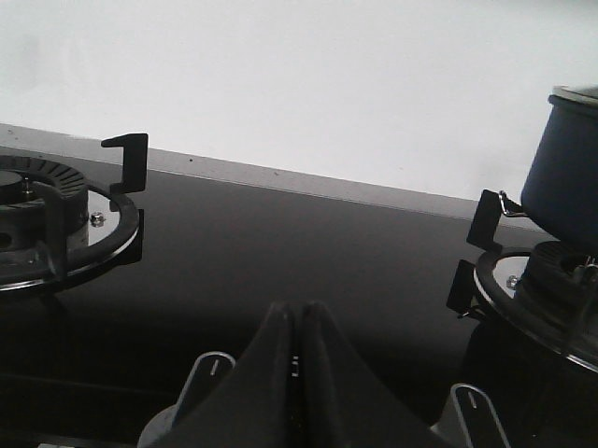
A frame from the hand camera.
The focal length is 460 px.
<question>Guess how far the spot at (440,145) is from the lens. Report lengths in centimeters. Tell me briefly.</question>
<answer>The spot at (440,145) sits about 56.6 centimeters away.</answer>
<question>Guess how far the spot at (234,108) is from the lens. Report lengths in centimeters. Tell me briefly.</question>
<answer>The spot at (234,108) sits about 54.6 centimeters away.</answer>
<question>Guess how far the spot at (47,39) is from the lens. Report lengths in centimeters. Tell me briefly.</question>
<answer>The spot at (47,39) sits about 51.4 centimeters away.</answer>
